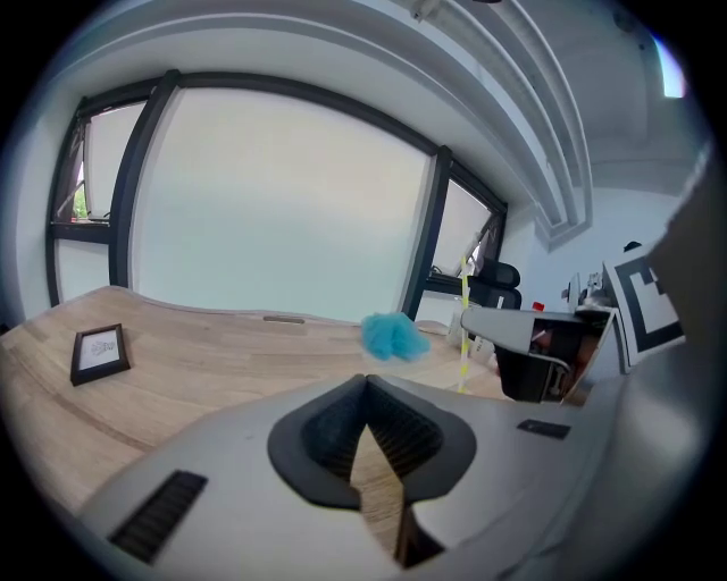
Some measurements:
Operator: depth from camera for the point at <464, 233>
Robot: around 135 cm
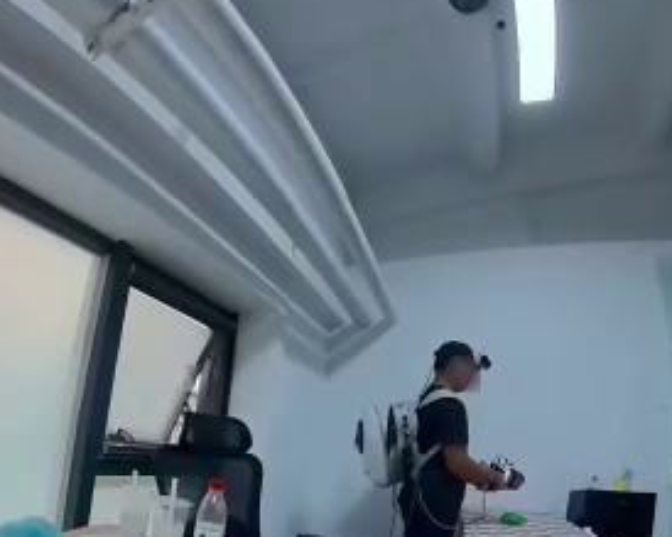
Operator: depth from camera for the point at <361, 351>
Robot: around 289 cm
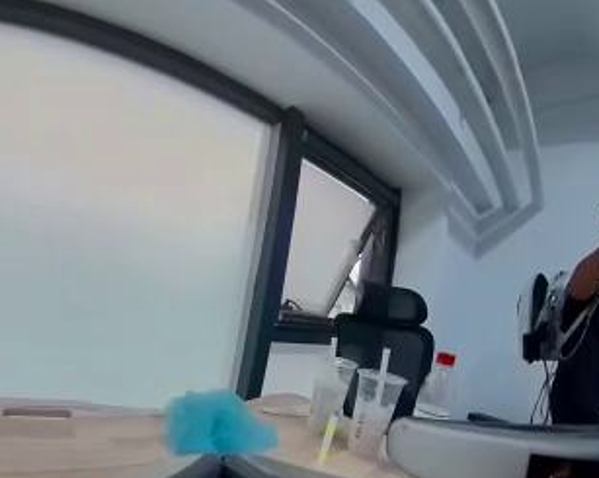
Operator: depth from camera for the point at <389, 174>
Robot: around 170 cm
